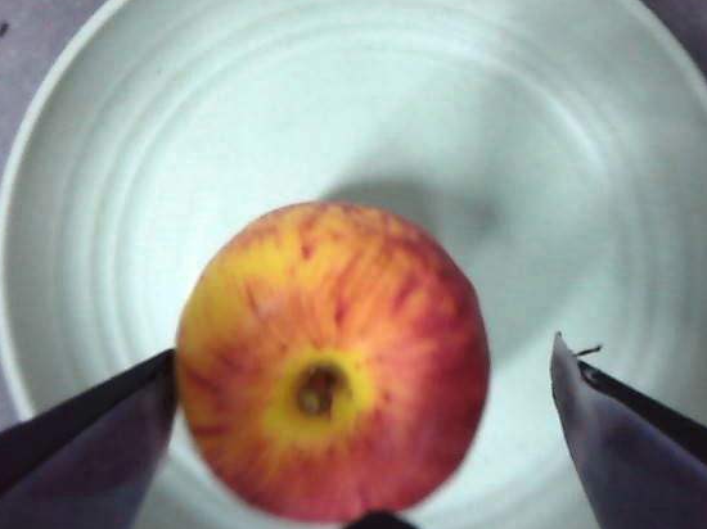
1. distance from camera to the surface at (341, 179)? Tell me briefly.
The depth at the surface at (341, 179) is 0.171 m.
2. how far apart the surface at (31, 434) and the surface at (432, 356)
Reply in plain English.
Straight-line distance, the surface at (31, 434) to the surface at (432, 356): 0.065 m.
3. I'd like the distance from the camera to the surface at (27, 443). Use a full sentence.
The surface at (27, 443) appears at a camera distance of 0.088 m.
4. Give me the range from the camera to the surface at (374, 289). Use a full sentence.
From the viewpoint of this photo, the surface at (374, 289) is 0.104 m away.
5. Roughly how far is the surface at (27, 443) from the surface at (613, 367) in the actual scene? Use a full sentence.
The estimated distance from the surface at (613, 367) to the surface at (27, 443) is 0.143 m.
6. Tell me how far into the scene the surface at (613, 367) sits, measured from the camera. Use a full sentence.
The camera is separated from the surface at (613, 367) by 0.163 m.
